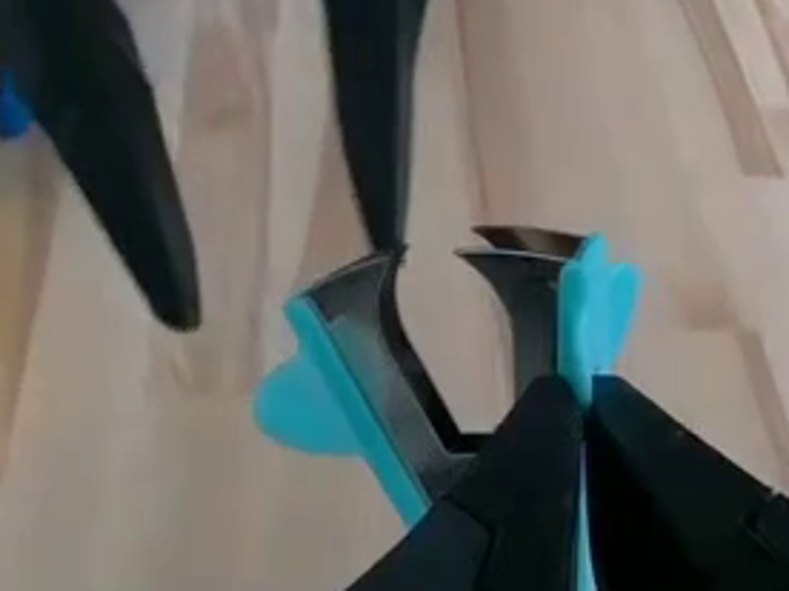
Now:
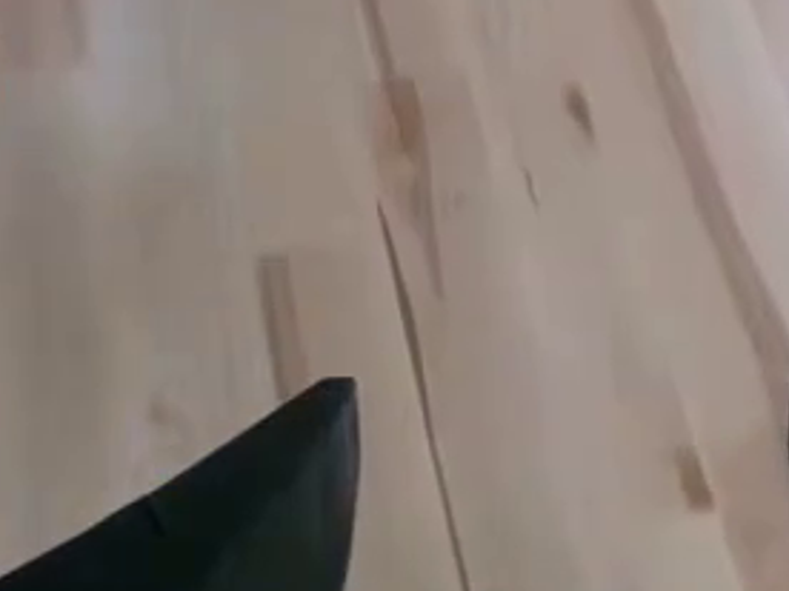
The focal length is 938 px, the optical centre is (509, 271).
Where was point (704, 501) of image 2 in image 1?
out of view
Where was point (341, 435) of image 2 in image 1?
on the gripper
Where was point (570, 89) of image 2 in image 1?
hidden
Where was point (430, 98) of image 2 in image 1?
hidden
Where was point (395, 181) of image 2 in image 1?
hidden
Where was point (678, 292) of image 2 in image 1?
out of view
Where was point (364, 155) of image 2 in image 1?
hidden
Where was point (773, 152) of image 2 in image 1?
out of view
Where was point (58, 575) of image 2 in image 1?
on the gripper
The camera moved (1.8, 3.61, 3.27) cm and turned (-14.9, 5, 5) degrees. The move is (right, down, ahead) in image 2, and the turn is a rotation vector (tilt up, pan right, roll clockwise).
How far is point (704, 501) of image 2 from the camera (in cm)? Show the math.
Match in image 1: out of view, so can't triangulate
Depth by eye ≈ 30.8 cm
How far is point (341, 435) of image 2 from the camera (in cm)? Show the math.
Match in image 1: it moves with the camera, so can't triangulate
Depth by eye ≈ 9.5 cm
